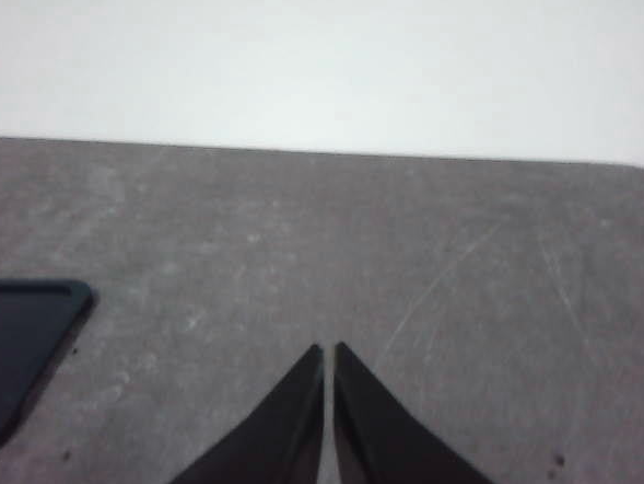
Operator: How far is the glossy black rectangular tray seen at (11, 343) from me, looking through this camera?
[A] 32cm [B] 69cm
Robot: A
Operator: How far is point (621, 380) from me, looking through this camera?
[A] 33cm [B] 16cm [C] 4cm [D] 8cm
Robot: A
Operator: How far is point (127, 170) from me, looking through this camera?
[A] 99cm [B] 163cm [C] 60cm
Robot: C
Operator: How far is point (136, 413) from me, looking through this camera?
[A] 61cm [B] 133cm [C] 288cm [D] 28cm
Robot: D
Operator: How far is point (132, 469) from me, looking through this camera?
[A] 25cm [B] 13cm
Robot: A
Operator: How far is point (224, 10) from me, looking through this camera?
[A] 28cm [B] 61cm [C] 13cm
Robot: B
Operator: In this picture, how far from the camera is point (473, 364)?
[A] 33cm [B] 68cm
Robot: A
